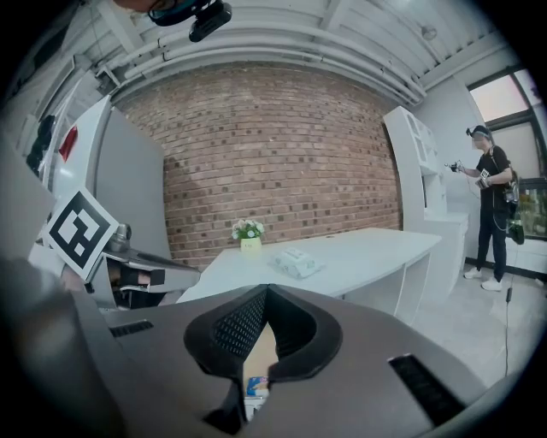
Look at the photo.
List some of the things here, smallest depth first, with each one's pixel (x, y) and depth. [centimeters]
- white wipes package: [297, 264]; 38.0 cm
- flower pot: [248, 245]; 71.5 cm

